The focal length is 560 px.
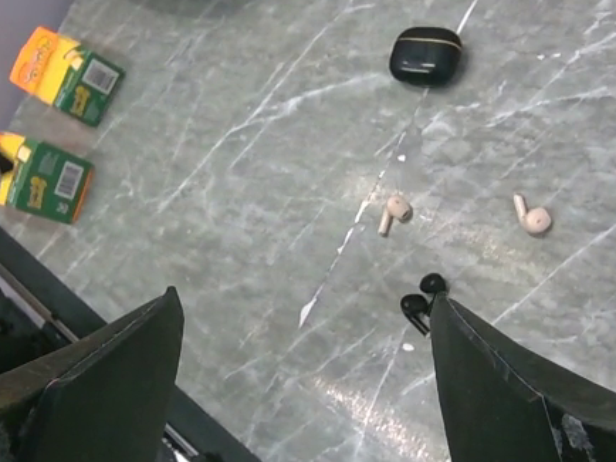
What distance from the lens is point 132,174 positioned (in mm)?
574

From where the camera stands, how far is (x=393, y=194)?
0.42m

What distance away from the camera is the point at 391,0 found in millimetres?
470

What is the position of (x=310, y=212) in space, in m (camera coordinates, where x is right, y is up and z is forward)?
(0.002, 0.015, 0.458)

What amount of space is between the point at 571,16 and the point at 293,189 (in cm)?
24.5

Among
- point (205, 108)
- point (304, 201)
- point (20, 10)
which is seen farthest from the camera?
point (20, 10)

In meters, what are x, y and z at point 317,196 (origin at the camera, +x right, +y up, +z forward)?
(0.008, 0.028, 0.458)

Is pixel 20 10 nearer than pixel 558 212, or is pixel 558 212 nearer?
pixel 558 212

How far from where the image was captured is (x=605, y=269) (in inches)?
13.41

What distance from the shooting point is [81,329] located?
55.9 centimetres

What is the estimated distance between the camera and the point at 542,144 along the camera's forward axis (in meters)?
0.38

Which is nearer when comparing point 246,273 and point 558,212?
point 558,212

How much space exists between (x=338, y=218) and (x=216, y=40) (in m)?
0.24

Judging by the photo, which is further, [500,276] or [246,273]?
[246,273]

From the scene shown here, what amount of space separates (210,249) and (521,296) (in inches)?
10.51

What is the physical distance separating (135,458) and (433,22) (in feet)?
1.37

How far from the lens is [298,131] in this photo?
48.4 centimetres

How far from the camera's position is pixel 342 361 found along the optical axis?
1.349 feet

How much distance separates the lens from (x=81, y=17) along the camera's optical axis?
0.69 meters

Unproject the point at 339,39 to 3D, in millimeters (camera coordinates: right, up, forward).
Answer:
(28, 167, 487)

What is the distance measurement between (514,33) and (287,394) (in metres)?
0.32

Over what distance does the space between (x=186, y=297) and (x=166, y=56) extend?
264mm

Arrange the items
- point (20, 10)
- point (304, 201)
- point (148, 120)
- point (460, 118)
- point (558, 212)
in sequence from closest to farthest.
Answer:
point (558, 212), point (460, 118), point (304, 201), point (148, 120), point (20, 10)
